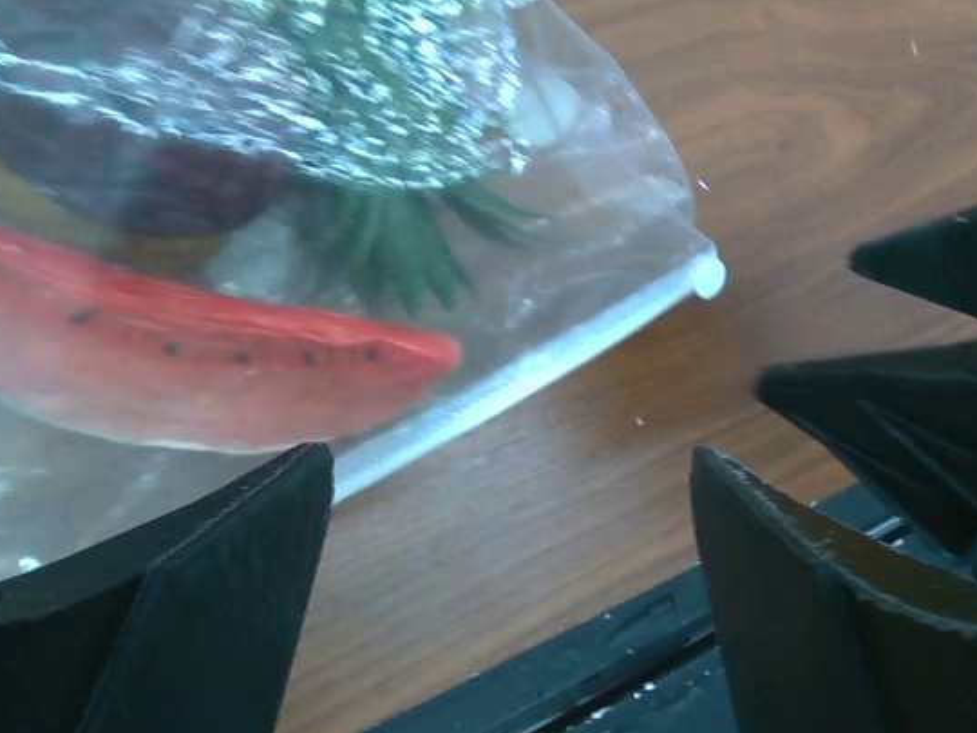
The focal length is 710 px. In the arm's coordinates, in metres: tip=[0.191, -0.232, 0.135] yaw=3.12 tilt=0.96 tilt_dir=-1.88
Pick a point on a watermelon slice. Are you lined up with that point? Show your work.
Watermelon slice: pixel (100, 350)
Spot straight below the gripper: (422, 440)
Error right in the image ~ -0.089 m
Error up in the image ~ 0.026 m
Image right, in the arm's axes = (cos(yaw), sin(yaw)) = (cos(3.12), sin(3.12)) = (-1.000, 0.022)
Image up, in the arm's axes = (-sin(yaw), cos(yaw)) = (-0.022, -1.000)
Move = error right * image right + error up * image up = -0.089 * (-1.000, 0.022) + 0.026 * (-0.022, -1.000) = (0.088, -0.028) m
Goal = tip + move = (0.191, -0.232) + (0.088, -0.028) = (0.279, -0.260) m
Length of the move = sqrt(0.088**2 + (-0.028)**2) = 0.092 m
Lined up (within 0.02 m)? 0.092 >= 0.02, so no
